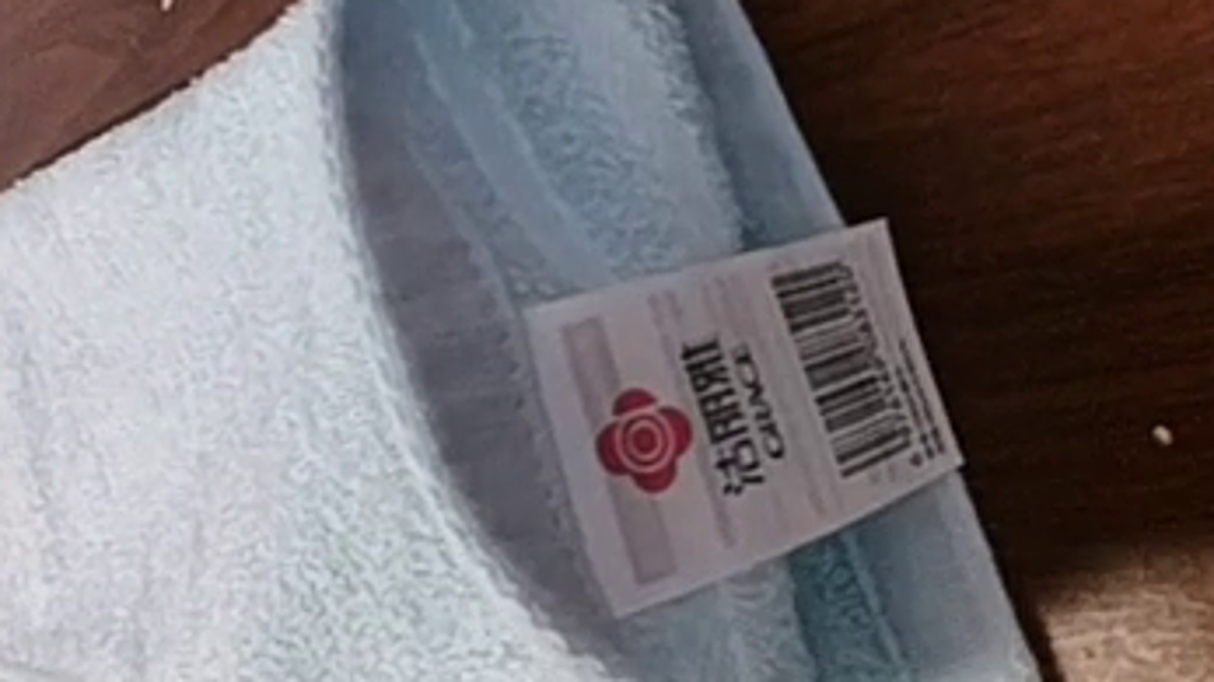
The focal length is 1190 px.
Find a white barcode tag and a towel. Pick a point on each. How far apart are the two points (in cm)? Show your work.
White barcode tag: pixel (746, 403), depth ≈ 11.5 cm
Towel: pixel (173, 456), depth ≈ 21.8 cm
Difference across the image ≈ 11.7 cm
Depth difference = 21.8 − 11.5 = 10.3 cm
Distance = √(difference across the image² + depth difference²) = √(11.7² + 10.3²) = 15.6 cm
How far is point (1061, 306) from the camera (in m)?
0.124
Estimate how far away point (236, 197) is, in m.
0.194
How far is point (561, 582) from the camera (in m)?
0.101
